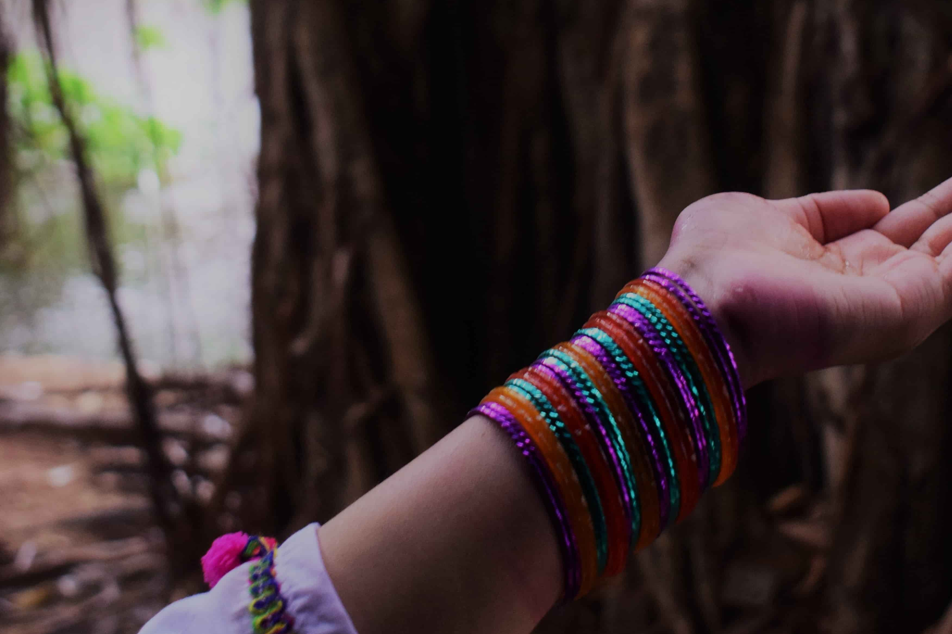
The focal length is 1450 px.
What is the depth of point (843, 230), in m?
0.577
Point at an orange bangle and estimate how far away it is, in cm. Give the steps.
Location: (630, 439)
Endpoints: (571, 340), (658, 534)
Size in the image = sqrt((658 - 571)^2 + (534 - 340)^2) = 213 px
True size: about 6.7 cm
Depth = focal length * true size / size in the image = 1450 * 6.7 / 213 = 45.6 cm
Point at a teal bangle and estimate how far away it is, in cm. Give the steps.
Location: (573, 462)
Endpoints: (521, 377), (607, 563)
Size in the image = sqrt((607 - 521)^2 + (563 - 377)^2) = 205 px
True size: about 6.2 cm
Depth = focal length * true size / size in the image = 1450 * 6.2 / 205 = 43.9 cm
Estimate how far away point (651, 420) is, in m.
0.458
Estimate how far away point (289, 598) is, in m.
0.410
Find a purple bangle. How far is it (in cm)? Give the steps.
Location: (604, 441)
Endpoints: (549, 351), (635, 550)
Size in the image = sqrt((635 - 549)^2 + (550 - 351)^2) = 217 px
True size: about 6.7 cm
Depth = focal length * true size / size in the image = 1450 * 6.7 / 217 = 44.8 cm
